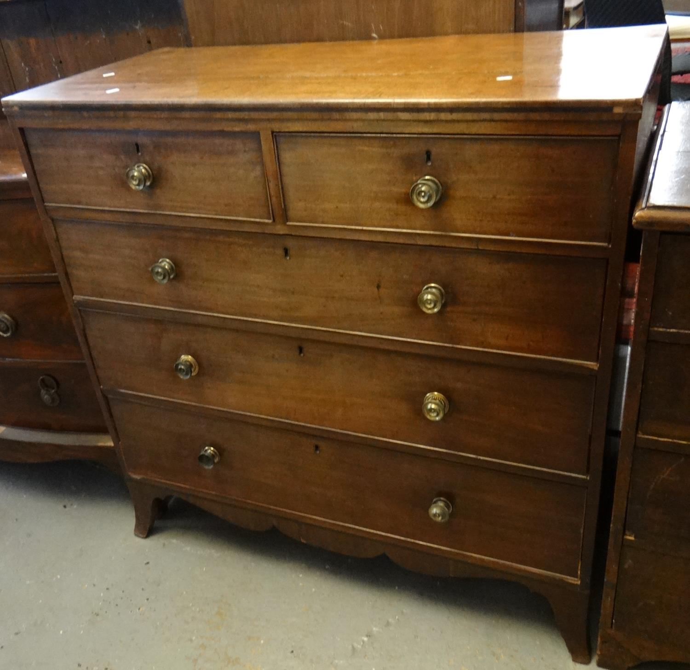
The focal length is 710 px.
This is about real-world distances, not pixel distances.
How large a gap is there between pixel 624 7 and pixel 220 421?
1.73 metres

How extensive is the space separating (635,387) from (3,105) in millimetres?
1072

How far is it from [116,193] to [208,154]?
21 centimetres

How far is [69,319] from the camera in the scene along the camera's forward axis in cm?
156

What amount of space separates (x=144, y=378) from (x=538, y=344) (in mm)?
778

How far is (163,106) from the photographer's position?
107 centimetres

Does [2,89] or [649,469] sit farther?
[2,89]

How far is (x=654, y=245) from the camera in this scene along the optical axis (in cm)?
87

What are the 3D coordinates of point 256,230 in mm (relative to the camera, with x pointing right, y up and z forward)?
(-140, 165, 1125)

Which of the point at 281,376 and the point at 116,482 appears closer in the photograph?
the point at 281,376

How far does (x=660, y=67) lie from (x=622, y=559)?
0.79 metres

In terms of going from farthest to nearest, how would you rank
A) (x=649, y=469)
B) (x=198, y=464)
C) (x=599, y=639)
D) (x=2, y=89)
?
1. (x=2, y=89)
2. (x=198, y=464)
3. (x=599, y=639)
4. (x=649, y=469)

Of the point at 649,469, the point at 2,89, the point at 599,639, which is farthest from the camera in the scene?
the point at 2,89

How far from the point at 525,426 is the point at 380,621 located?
56 cm

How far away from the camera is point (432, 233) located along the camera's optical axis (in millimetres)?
1005

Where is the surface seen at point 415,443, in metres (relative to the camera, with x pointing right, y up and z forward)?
(0.12, -0.19, 1.22)

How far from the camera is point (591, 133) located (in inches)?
33.7

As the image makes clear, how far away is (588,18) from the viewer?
2.19m

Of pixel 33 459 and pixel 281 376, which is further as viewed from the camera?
pixel 33 459

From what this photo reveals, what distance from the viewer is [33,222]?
145 centimetres

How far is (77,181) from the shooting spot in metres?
1.22

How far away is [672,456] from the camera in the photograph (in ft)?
3.30

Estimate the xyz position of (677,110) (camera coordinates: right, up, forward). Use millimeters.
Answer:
(531, 359, 1141)
